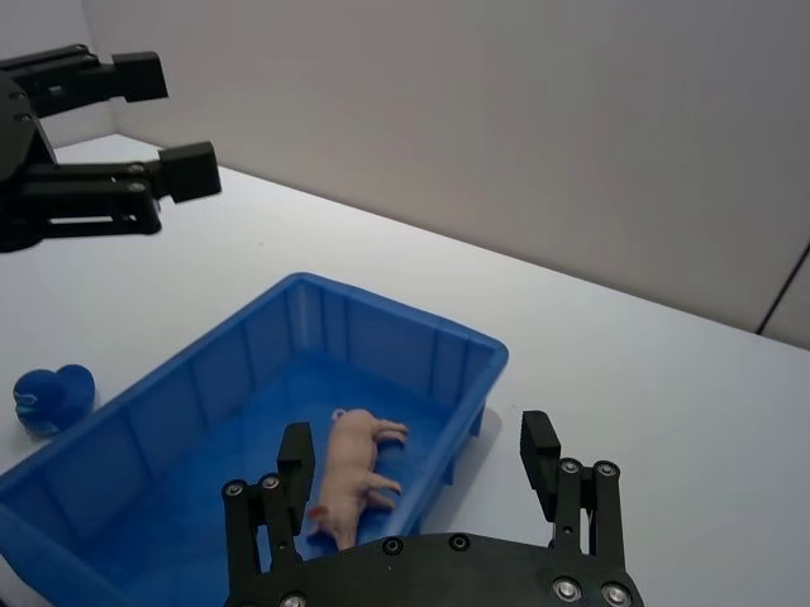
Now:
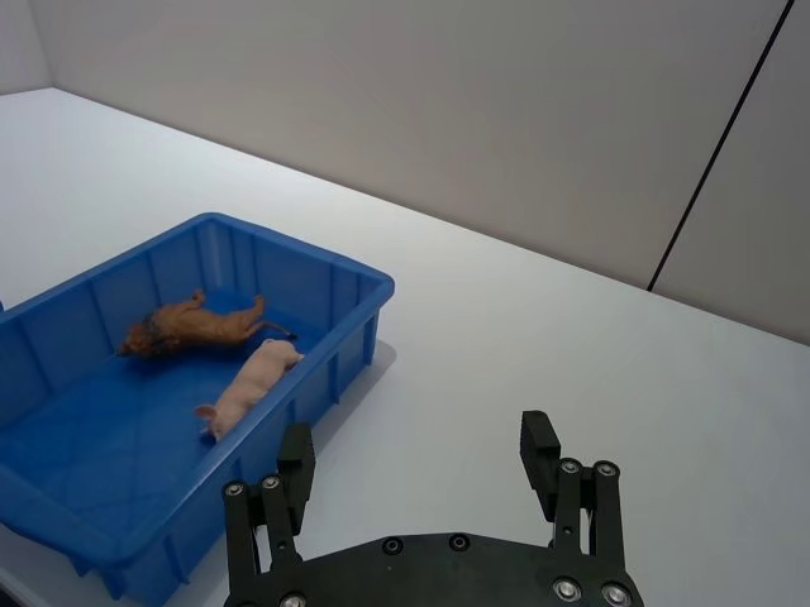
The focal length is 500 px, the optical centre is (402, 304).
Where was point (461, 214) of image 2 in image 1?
[542, 254]
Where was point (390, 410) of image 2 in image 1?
[507, 491]
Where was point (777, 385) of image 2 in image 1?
out of view
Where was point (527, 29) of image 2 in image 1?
[622, 62]
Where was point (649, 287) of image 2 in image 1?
[759, 330]
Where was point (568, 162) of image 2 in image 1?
[667, 199]
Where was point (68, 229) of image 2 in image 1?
[146, 286]
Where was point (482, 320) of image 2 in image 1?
[587, 377]
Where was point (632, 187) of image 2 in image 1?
[741, 225]
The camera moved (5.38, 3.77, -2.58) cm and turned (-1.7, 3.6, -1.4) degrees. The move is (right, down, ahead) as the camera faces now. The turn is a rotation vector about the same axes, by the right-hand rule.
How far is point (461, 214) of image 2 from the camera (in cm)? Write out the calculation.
Same point in image 1: (542, 254)
Lens distortion: small
With the camera's turn undone = (542, 254) rotated by (1.7, -3.6, 1.4) degrees = (510, 243)
Disparity in x = 510 - 461 = 49 px
Pixels from centre = 510 - 402 = 108 px
Depth = (focal length · move right - pixels from centre · move ahead) / disparity = (500 · 5.38 - 108 · (-2.58)) / 49 = (2690 - (-278.64)) / 49 = 2968.64 / 49 = 60.6 cm
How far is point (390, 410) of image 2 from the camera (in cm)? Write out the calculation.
Same point in image 1: (507, 491)
Lens distortion: small
With the camera's turn undone = (507, 491) rotated by (1.7, -3.6, 1.4) degrees = (469, 474)
Disparity in x = 469 - 390 = 79 px
Pixels from centre = 469 - 402 = 67 px
Depth = (focal length · move right - pixels from centre · move ahead) / disparity = (500 · 5.38 - 67 · (-2.58)) / 79 = (2690 - (-172.86)) / 79 = 2862.86 / 79 = 36.2 cm
